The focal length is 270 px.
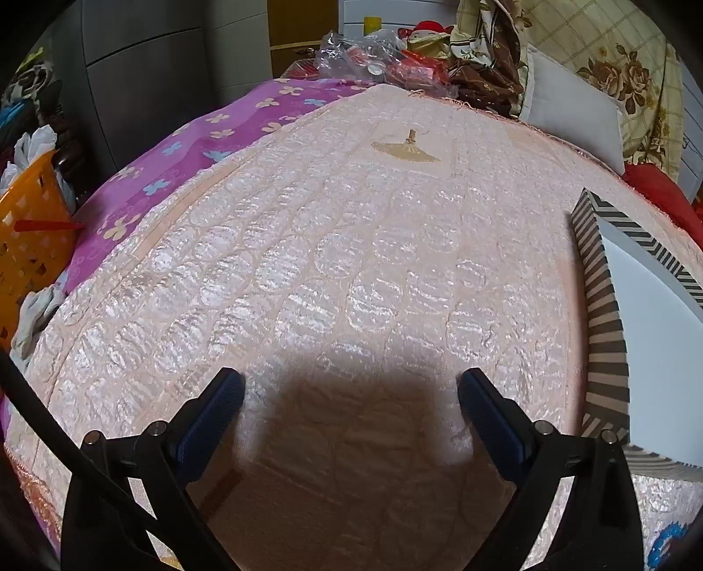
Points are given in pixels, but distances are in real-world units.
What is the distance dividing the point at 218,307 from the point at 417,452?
0.120 metres

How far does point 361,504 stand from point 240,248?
0.500 ft

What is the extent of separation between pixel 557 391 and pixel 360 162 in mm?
227

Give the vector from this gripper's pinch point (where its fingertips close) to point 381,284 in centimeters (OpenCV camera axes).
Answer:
(1.6, -4.0, 1.3)

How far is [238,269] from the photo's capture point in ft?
0.483

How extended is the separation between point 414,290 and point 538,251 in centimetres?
11.2

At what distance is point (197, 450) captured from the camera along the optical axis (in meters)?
0.063

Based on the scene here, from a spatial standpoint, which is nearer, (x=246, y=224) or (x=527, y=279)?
(x=527, y=279)

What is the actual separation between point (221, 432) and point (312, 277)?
9.1cm

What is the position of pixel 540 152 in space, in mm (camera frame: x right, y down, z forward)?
(287, -217, 294)

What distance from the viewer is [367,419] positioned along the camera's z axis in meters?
0.104

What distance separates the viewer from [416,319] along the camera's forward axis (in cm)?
13.2

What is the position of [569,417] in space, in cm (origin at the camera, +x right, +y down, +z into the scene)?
(11.5, 6.5, 9.7)

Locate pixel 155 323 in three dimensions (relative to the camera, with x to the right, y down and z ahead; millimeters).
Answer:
(-111, 16, 123)

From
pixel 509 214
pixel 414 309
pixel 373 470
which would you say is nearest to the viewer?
pixel 373 470

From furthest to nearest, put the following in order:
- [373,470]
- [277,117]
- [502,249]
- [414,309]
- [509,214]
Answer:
[277,117], [509,214], [502,249], [414,309], [373,470]

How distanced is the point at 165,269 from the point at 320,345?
0.381 feet

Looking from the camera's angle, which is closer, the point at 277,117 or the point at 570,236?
the point at 570,236

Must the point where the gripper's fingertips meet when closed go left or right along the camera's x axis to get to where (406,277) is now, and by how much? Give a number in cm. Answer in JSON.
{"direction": "right", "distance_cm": 3.1}

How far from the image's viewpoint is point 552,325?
13.0 cm

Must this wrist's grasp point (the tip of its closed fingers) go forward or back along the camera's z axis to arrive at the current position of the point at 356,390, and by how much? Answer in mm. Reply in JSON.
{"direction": "back", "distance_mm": 19}

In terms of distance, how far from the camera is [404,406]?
0.108 m

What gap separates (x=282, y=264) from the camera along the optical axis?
15.0 centimetres

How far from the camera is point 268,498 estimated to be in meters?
0.083

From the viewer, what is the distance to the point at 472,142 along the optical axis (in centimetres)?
27.3

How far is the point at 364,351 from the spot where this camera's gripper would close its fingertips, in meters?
0.014
